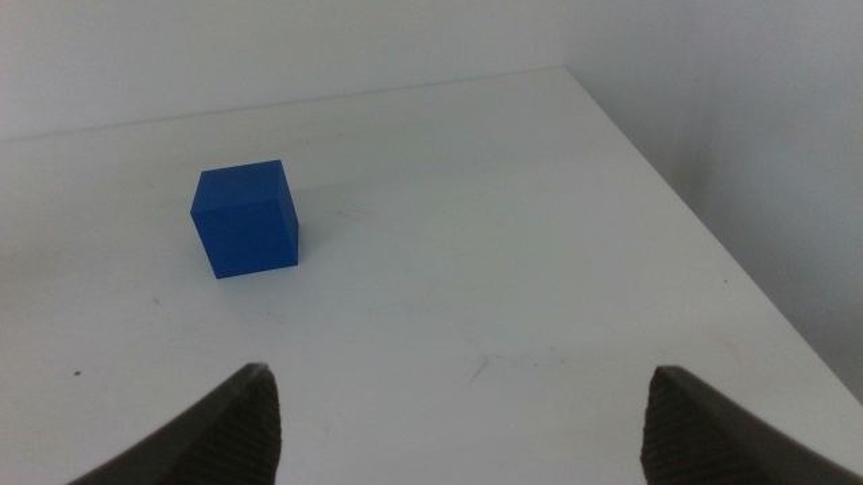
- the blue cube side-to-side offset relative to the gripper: 12 centimetres to the left
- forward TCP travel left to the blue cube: 24 centimetres
